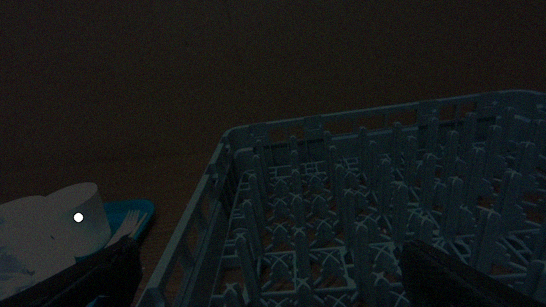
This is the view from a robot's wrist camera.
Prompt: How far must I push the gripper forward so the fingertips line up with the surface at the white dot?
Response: The approach depth from the fingertips to the surface at the white dot is about 211 mm.

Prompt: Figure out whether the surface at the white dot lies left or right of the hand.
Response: To reach the surface at the white dot, the hand has to go left.

